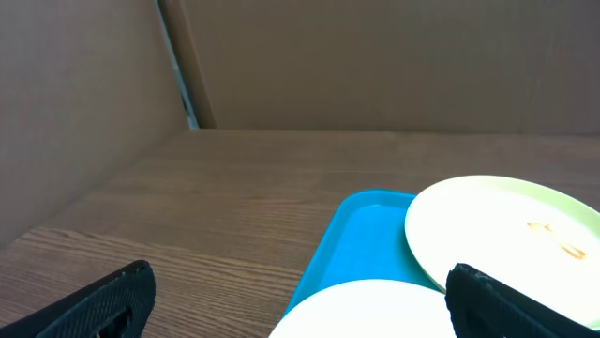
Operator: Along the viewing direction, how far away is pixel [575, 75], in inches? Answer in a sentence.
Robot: Its depth is about 18.3 inches.
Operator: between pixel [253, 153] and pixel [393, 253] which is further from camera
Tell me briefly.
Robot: Pixel [253, 153], I'd say.
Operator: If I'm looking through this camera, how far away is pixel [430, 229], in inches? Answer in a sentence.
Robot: Its depth is about 12.8 inches.
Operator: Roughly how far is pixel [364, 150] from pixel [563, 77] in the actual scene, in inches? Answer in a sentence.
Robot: I get 12.8 inches.
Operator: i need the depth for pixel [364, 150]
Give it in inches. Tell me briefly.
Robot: Around 21.1 inches.
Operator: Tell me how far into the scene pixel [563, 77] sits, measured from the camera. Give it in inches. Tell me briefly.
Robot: Roughly 18.5 inches.
